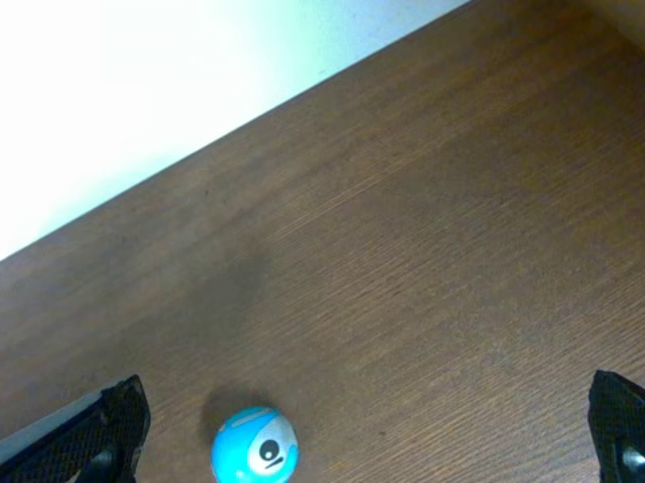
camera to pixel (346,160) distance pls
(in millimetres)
about 430 millimetres
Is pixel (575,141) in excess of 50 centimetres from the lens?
no
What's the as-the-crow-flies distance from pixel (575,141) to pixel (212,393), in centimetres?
about 38.7 centimetres
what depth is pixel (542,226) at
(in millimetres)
about 354 millimetres
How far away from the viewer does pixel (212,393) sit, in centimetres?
about 36.7 centimetres
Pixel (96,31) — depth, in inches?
about 13.6 inches
